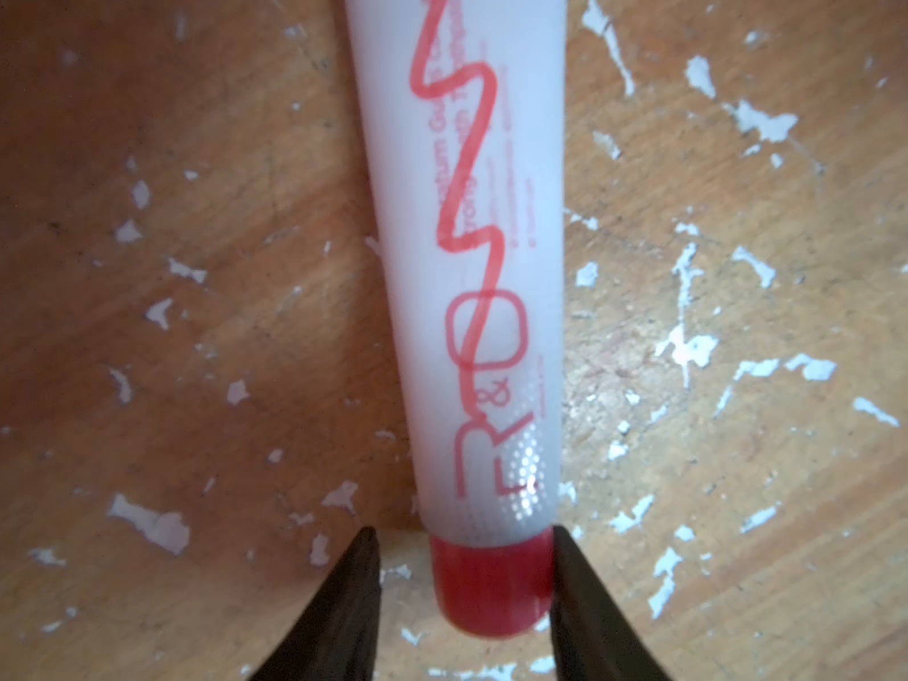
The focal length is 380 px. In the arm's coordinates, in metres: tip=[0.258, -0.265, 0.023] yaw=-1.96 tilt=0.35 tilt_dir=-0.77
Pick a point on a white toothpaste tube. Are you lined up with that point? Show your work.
White toothpaste tube: at (476, 265)
Going straight down, the gripper lands at: (458, 548)
Error right in the picture ~ 0.000 m
Error up in the picture ~ 0.065 m
Picture right, in the arm's axes = (cos(yaw), sin(yaw)) = (cos(-1.96), sin(-1.96)) = (-0.379, -0.925)
Picture up, in the arm's axes = (-sin(yaw), cos(yaw)) = (0.925, -0.379)
Move = error right * picture right + error up * picture up = 0.000 * (-0.379, -0.925) + 0.065 * (0.925, -0.379) = (0.060, -0.025) m
Goal = tip + move = (0.258, -0.265) + (0.060, -0.025) = (0.318, -0.290) m
Distance to move = sqrt(0.060**2 + (-0.025)**2) = 0.065 m
Lined up (within 0.02 m)? 0.065 >= 0.02, so no
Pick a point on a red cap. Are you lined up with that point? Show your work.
Red cap: at (491, 583)
Going straight down, the gripper lands at: (458, 548)
Error right in the picture ~ 0.004 m
Error up in the picture ~ 0.003 m
Picture right, in the arm's axes = (cos(yaw), sin(yaw)) = (cos(-1.96), sin(-1.96)) = (-0.379, -0.925)
Picture up, in the arm's axes = (-sin(yaw), cos(yaw)) = (0.925, -0.379)
Move = error right * picture right + error up * picture up = 0.004 * (-0.379, -0.925) + 0.003 * (0.925, -0.379) = (0.001, -0.005) m
Goal = tip + move = (0.258, -0.265) + (0.001, -0.005) = (0.259, -0.270) m
Distance to move = sqrt(0.001**2 + (-0.005)**2) = 0.005 m
Lined up (within 0.02 m)? 0.005 < 0.02, so yes
